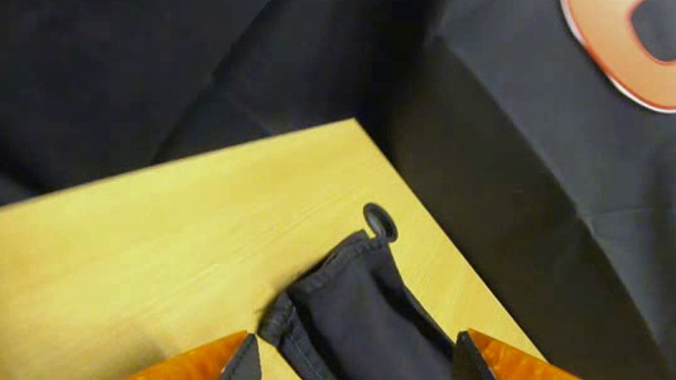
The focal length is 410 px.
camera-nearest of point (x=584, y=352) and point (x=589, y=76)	point (x=589, y=76)
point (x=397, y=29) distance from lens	523 millimeters
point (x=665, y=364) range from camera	432 millimeters
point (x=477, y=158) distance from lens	521 millimeters
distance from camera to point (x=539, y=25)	446 millimeters
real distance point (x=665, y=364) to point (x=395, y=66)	695 millimeters
